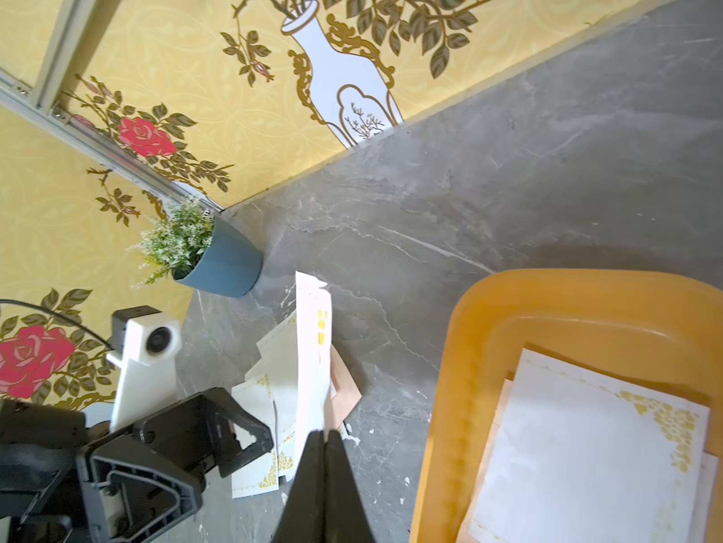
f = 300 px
Question: Which way does the potted plant travel if it's shoved outward, away from the photo's middle, right or left?
A. right B. left
Answer: B

Question: After a quarter turn to the left, which edge would the potted plant be closer to, the top or bottom?
A. bottom B. top
Answer: A

